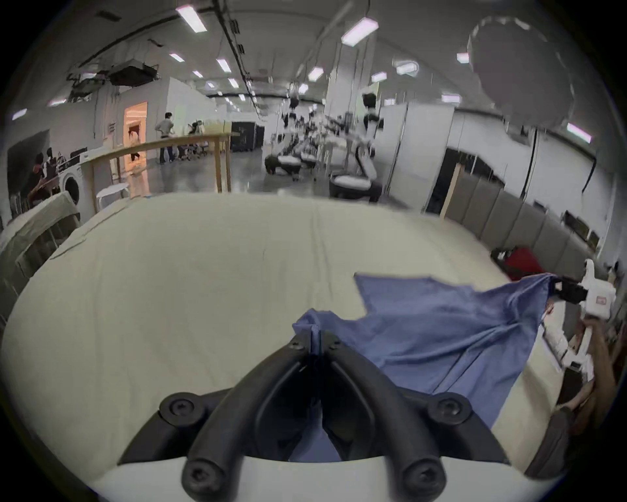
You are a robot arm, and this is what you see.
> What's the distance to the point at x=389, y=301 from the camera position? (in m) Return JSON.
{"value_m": 0.33}
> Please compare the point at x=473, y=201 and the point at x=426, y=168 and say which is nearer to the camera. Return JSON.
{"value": "point at x=473, y=201"}
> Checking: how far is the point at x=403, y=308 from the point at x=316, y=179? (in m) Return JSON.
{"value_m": 3.49}
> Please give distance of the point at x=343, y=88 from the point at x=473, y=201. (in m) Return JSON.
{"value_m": 5.53}
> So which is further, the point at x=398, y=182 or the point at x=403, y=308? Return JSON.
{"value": "point at x=398, y=182"}
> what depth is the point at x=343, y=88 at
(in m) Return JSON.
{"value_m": 4.02}
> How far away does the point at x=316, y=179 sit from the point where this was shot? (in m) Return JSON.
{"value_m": 3.45}
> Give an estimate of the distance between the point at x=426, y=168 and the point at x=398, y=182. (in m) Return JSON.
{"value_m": 0.64}
